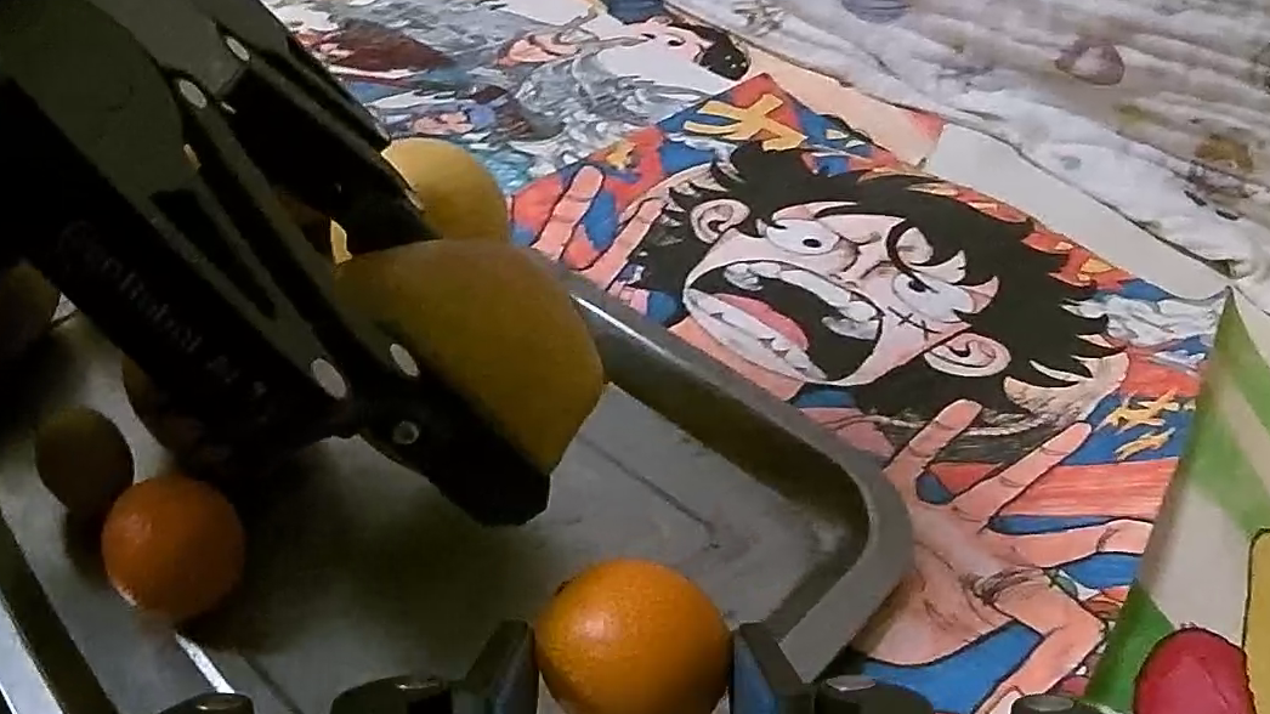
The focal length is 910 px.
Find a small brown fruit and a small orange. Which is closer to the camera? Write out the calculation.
Small brown fruit: pixel (81, 460), depth: about 19.2 cm
Small orange: pixel (633, 640), depth: about 13.8 cm
Comparison: 13.8 < 19.2
Closer to the camera: small orange
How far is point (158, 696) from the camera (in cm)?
17.5
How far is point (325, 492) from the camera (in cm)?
22.6
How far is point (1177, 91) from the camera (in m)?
0.378
